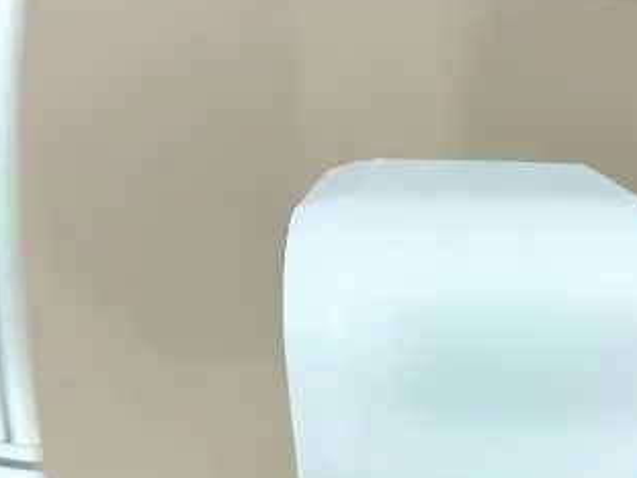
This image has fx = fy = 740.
[INFO] estimated depth of the spot at <168, 17>: 0.24 meters.
[INFO] viewer distance to the spot at <533, 335>: 0.08 meters.
[INFO] camera proximity the spot at <447, 411> vs the spot at <107, 206>: The spot at <447, 411>.
[INFO] depth reading for the spot at <300, 50>: 0.24 meters.
